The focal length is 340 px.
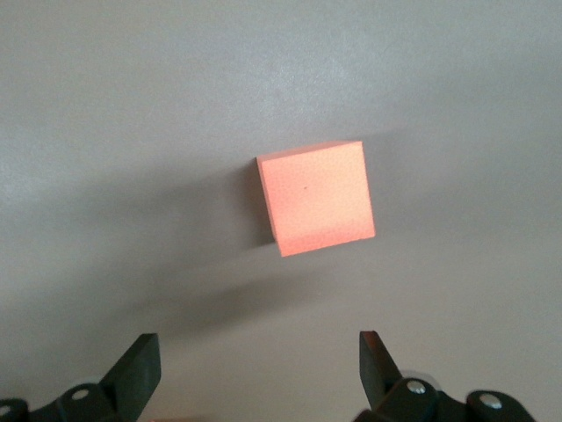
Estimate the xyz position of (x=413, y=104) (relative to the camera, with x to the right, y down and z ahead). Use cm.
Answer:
(9.7, -8.1, 25.3)

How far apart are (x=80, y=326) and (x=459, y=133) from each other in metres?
0.330

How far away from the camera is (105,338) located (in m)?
0.266

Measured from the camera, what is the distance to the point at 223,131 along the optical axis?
0.242 meters

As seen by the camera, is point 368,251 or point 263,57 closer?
point 263,57

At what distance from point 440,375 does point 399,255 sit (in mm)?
129

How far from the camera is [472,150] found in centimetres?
26.6

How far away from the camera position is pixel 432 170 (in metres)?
0.266

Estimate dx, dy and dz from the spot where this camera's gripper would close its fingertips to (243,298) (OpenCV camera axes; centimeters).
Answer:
(-2.1, 0.9, 10.9)

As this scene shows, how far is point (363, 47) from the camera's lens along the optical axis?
24.0 centimetres

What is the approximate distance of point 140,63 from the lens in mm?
227

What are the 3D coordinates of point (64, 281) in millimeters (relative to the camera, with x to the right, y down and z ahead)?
(-164, 52, 253)

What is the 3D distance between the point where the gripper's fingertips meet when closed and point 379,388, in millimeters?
64

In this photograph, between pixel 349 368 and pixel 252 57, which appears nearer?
pixel 252 57

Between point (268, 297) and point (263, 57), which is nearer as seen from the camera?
point (263, 57)

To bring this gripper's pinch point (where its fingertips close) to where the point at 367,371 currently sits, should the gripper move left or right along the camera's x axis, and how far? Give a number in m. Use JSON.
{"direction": "right", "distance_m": 0.044}

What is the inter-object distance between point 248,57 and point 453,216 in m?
0.202

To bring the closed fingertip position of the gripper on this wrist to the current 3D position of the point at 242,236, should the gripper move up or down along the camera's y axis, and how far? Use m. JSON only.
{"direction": "up", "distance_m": 0.042}

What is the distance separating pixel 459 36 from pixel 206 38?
18.1cm

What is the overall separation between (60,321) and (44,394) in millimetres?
67

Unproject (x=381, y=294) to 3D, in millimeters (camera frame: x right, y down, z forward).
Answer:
(83, 69, 285)

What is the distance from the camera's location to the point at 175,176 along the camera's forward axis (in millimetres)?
246

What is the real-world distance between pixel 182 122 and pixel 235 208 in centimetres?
7.2

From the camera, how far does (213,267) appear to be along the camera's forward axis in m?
0.264

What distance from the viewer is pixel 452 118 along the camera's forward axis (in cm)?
25.8
